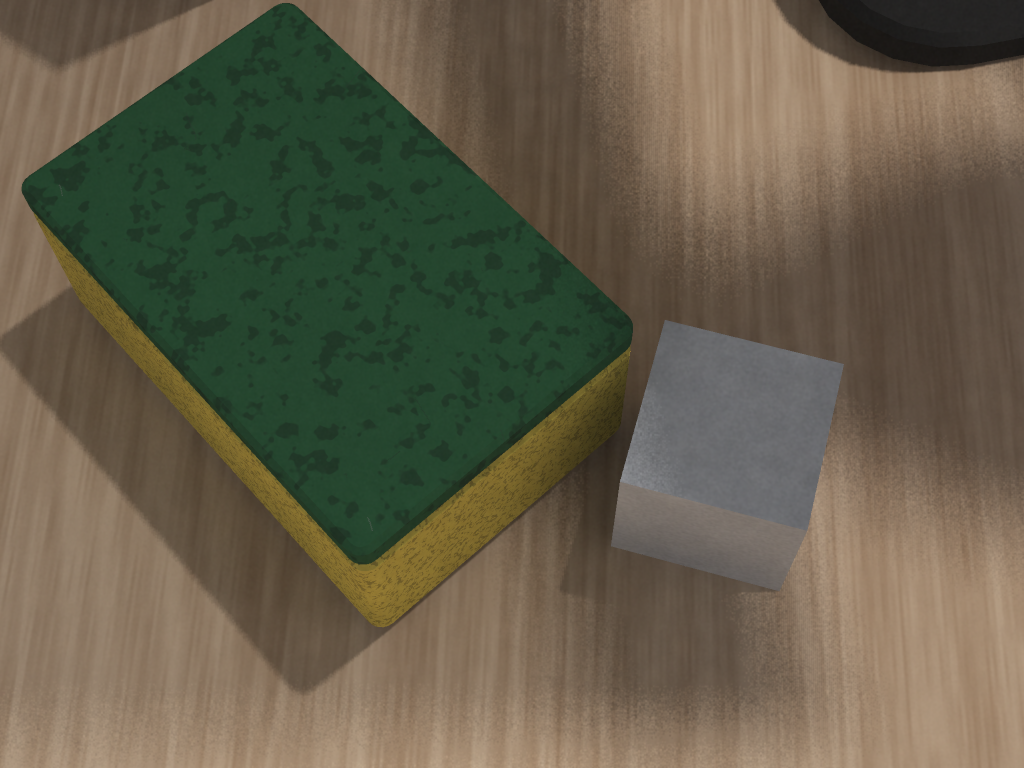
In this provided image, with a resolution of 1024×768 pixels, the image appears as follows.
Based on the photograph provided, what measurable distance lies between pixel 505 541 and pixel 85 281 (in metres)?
0.084

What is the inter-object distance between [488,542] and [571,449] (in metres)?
0.022

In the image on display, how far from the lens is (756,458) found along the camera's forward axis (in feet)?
0.804

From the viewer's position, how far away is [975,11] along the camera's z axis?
12.07 inches

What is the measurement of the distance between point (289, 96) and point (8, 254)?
70mm

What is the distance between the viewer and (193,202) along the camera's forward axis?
25.5 cm

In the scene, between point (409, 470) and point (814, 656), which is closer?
point (409, 470)

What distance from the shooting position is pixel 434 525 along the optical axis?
9.52 inches

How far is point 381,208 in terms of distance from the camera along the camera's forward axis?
25.4cm

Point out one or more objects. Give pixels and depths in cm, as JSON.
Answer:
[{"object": "block", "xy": [726, 455], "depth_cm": 24.5}]

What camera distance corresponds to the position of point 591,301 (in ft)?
0.809

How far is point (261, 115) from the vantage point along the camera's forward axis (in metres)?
0.263

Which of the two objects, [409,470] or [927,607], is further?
[927,607]

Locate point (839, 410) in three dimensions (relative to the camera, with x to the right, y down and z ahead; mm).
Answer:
(59, 5, 281)

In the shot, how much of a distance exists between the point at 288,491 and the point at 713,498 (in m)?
0.065

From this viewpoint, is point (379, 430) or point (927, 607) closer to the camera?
point (379, 430)

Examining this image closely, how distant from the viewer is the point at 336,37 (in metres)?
0.318

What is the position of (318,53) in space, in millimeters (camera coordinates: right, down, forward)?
(-33, -56, 268)
